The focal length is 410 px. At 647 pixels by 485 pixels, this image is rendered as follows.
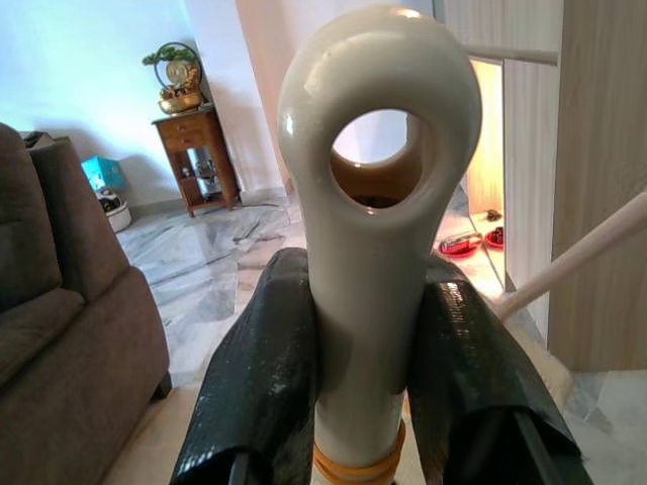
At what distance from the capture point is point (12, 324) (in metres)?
0.783

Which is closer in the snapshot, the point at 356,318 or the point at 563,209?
the point at 356,318

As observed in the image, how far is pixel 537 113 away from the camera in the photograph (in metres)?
0.875

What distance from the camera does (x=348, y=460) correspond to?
9.4 centimetres

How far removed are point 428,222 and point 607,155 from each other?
3.021 feet

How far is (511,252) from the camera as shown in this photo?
1218 millimetres

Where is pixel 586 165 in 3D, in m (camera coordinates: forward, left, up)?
(0.807, -0.513, 0.152)

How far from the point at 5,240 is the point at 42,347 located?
222 millimetres

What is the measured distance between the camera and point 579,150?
79.7cm

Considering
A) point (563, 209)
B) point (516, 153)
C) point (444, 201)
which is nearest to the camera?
point (444, 201)

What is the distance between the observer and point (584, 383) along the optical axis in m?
0.975

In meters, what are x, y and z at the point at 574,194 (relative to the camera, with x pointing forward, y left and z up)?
(0.831, -0.503, 0.097)

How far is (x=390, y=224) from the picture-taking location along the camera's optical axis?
0.199ft

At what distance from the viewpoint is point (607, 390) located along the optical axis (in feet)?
3.106

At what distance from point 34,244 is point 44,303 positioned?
12.4cm

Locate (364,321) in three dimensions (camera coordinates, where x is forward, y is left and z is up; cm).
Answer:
(6.9, -0.6, -1.4)

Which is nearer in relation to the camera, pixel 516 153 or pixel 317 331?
pixel 317 331

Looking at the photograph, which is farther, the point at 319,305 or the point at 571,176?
the point at 571,176

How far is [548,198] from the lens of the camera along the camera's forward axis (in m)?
0.866

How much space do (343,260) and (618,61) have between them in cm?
90.3

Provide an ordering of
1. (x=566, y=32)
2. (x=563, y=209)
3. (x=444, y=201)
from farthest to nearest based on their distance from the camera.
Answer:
(x=563, y=209), (x=566, y=32), (x=444, y=201)

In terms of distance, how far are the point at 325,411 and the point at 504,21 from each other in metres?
1.182

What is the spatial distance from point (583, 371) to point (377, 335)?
3.803 feet
